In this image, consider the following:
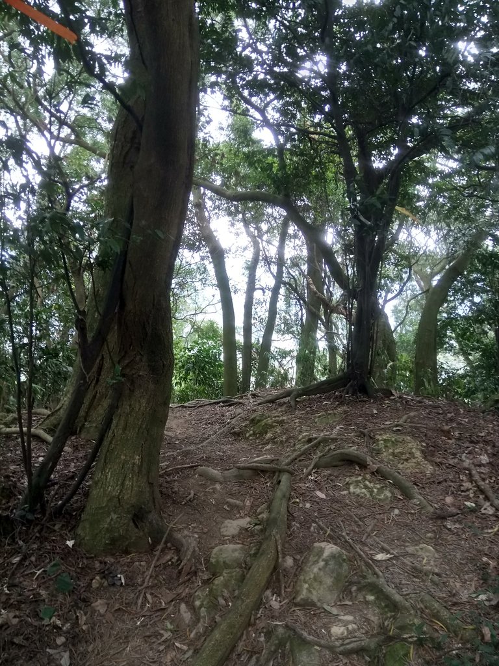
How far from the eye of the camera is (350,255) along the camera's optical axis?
730cm

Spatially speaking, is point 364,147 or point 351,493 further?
point 364,147

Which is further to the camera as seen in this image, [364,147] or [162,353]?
[364,147]

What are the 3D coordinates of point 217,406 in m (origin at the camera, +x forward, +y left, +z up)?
(8.30, 0.50, -1.17)

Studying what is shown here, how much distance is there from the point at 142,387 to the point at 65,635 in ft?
5.30

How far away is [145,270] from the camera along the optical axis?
3.73 metres

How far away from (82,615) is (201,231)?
416 inches

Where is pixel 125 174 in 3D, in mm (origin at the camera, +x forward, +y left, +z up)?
(5234, 1241, 1579)

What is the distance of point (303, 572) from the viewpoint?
3.49 meters

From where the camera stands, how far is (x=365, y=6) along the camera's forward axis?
6473mm

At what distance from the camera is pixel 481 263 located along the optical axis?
9.35 meters

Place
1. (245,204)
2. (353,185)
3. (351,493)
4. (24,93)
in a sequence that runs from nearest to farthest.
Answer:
(351,493) → (353,185) → (24,93) → (245,204)

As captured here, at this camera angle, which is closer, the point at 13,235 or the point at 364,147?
the point at 13,235

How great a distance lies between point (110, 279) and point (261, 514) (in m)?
2.15

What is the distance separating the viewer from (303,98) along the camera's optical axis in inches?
303

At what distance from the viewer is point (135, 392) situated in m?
3.87

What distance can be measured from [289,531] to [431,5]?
5389 mm

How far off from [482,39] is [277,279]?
7929 millimetres

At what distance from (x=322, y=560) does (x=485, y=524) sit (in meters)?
1.41

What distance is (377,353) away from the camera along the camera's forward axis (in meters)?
8.85

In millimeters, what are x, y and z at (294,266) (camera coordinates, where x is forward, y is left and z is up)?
(13008, -1104, 1651)

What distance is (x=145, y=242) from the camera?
3674 millimetres

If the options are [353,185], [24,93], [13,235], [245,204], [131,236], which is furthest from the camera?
[245,204]
